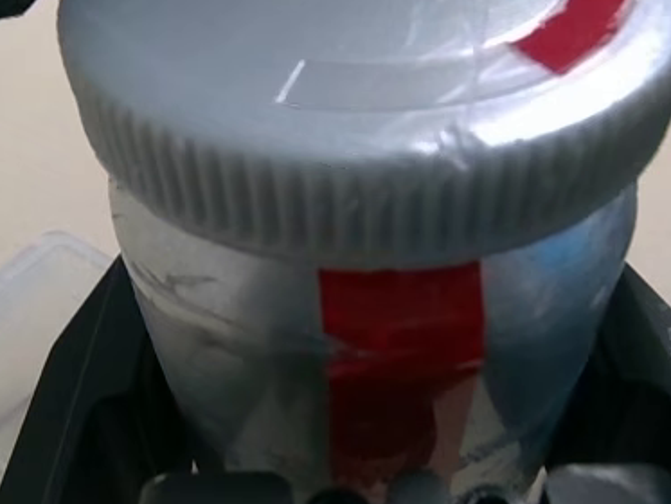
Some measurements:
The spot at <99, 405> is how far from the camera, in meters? About 0.081 meters.
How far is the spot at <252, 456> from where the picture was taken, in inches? It's about 3.3 inches away.
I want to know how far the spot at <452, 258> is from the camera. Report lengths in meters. It's about 0.060 meters away.
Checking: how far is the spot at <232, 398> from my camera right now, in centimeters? 7.7 centimeters from the camera.
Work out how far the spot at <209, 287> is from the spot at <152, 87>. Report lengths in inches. roughly 0.8 inches
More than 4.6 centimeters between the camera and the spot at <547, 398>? yes
